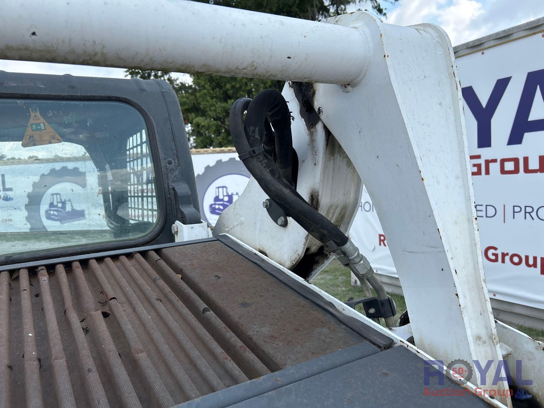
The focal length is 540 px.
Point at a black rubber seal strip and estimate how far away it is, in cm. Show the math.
Position in the image: (311, 295)
Edges: (218, 236), (389, 346)
Size in pixels = √((389 − 218)² + (346 − 236)²) = 203 px
Actual size ≈ 35.9 cm
Distance = focal length × actual size ÷ size in pixels = 540 × 35.9 ÷ 203 = 95.5 cm
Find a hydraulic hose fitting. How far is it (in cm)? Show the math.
Position in the image: (351, 259)
Edges: (329, 241), (371, 275)
Size in pixels = √((371 − 329)² + (275 − 241)²) = 54 px
Actual size ≈ 10.3 cm
Distance = focal length × actual size ÷ size in pixels = 540 × 10.3 ÷ 54 = 103.0 cm
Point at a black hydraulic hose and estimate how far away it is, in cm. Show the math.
Position in the image: (279, 174)
Edges: (238, 99), (387, 325)
Size in pixels = √((387 − 238)² + (325 − 99)²) = 271 px
Actual size ≈ 51.1 cm
Distance = focal length × actual size ÷ size in pixels = 540 × 51.1 ÷ 271 = 101.8 cm
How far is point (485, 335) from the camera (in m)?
0.791
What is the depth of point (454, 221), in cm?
82.4
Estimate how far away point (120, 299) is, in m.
0.968
